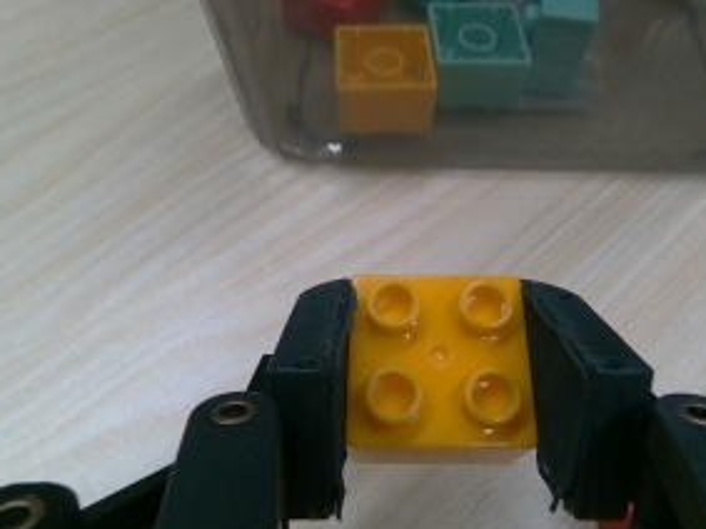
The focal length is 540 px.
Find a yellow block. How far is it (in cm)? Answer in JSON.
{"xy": [437, 400], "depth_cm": 9.5}
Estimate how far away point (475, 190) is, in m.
0.189
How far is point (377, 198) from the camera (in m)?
0.186
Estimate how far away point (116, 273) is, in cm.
16.8
